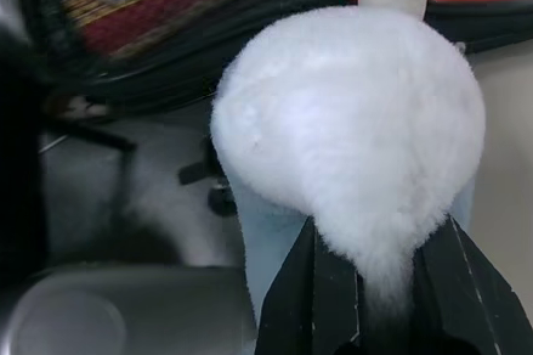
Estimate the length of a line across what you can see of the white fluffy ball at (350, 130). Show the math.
Physical size ≈ 5.5 cm
Edge pixels: (321, 8), (395, 314)
Apparent size = √((395 - 321)² + (314 - 8)²) = 315 px
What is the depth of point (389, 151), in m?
0.07
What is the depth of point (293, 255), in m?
0.07
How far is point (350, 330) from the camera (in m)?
0.06
